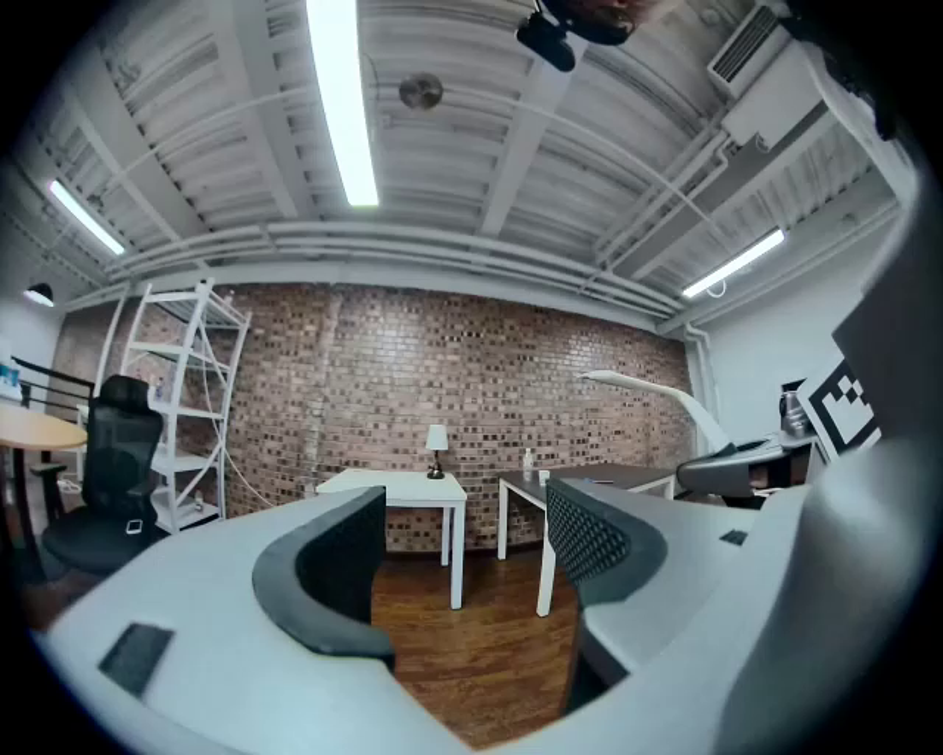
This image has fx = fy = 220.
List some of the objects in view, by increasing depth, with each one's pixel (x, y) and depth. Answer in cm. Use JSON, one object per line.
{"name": "dark brown table", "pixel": [625, 477], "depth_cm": 130.2}
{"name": "white table lamp", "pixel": [436, 440], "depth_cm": 151.4}

